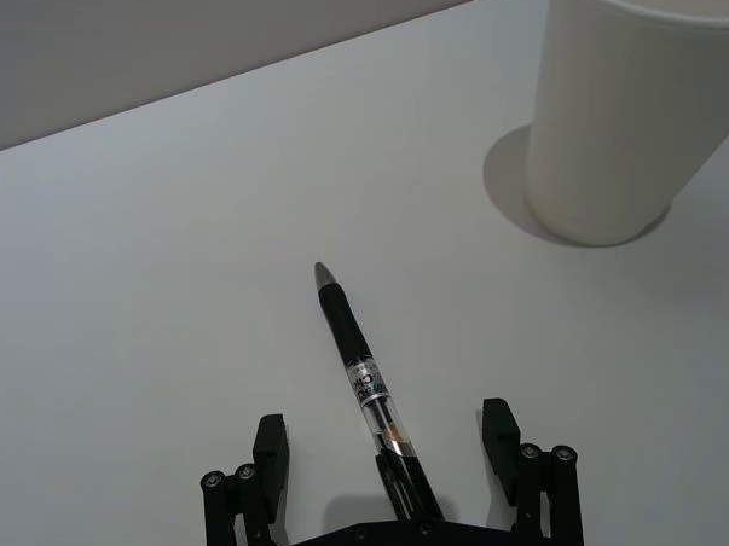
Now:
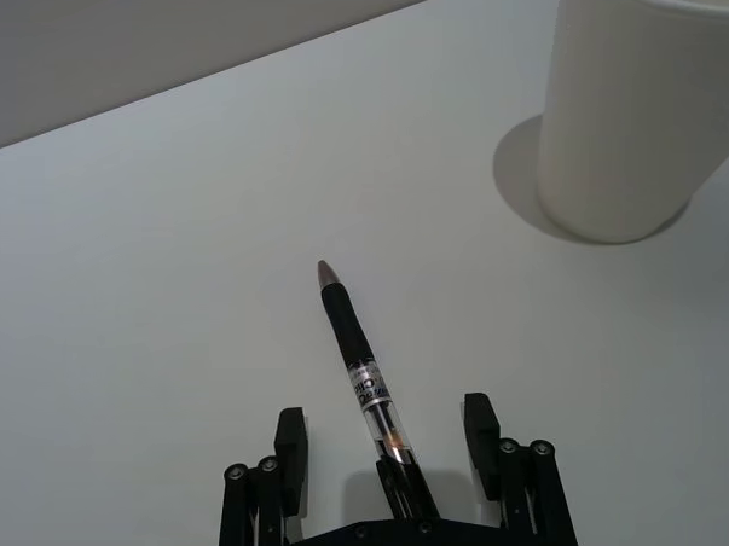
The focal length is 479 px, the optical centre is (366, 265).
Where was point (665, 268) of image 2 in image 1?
[651, 271]
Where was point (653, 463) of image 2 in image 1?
[643, 457]
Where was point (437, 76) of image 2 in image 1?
[429, 88]
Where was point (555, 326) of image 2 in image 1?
[546, 326]
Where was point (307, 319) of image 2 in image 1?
[303, 319]
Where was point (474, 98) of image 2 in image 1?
[465, 109]
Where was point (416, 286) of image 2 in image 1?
[410, 287]
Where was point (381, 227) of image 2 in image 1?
[376, 231]
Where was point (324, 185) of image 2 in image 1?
[320, 190]
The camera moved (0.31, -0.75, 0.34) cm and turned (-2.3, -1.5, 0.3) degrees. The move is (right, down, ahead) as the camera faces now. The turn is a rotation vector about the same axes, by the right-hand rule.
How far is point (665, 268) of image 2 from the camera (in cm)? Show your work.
Same point in image 1: (651, 271)
Lens distortion: small
Corrected for the turn = (651, 271) rotated by (2.3, 1.5, -0.3) degrees = (668, 250)
Disparity in y = 250 − 268 = -18 px
Pixels from centre = 250 − 265 = -15 px
Depth = (focal length × move down − pixels from centre × move ahead) ÷ disparity = (479 × (-0.75) − (-15) × 0.34) ÷ (-18) = (-359.25 − (-5.1)) ÷ (-18) = -354.15 ÷ (-18) = 19.7 cm
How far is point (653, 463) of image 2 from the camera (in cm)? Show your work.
Same point in image 1: (643, 457)
Lens distortion: small
Corrected for the turn = (643, 457) rotated by (2.3, 1.5, -0.3) degrees = (657, 436)
Disparity in y = 436 − 463 = -27 px
Pixels from centre = 436 − 265 = 171 px
Depth = (focal length × move down − pixels from centre × move ahead) ÷ disparity = (479 × (-0.75) − 171 × 0.34) ÷ (-27) = (-359.25 − 58.14) ÷ (-27) = -417.39 ÷ (-27) = 15.5 cm
